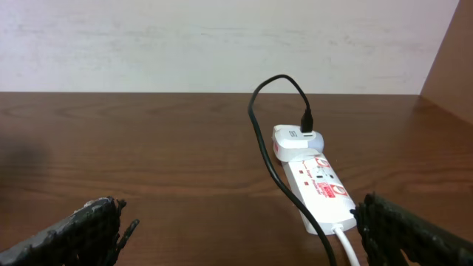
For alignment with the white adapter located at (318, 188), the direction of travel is right.
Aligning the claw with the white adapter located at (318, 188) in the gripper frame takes 10.4 centimeters to the right and 11.8 centimeters down.
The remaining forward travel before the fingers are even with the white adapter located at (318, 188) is 17.1 centimeters.
